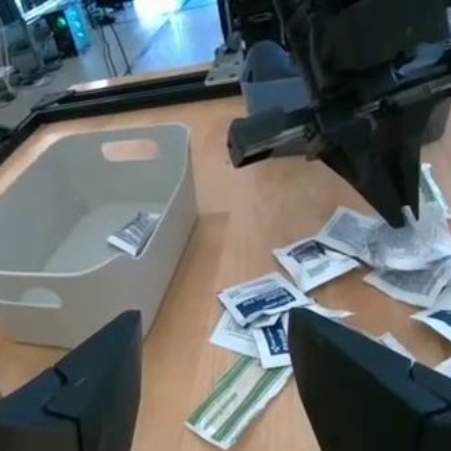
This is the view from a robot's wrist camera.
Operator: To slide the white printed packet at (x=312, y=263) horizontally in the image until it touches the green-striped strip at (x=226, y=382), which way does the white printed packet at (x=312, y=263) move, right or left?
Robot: left
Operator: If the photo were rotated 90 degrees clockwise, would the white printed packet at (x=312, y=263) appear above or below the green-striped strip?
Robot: below
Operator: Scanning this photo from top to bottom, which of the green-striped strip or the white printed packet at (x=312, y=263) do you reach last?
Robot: the green-striped strip
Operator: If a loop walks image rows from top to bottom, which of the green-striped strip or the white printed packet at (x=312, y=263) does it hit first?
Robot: the white printed packet
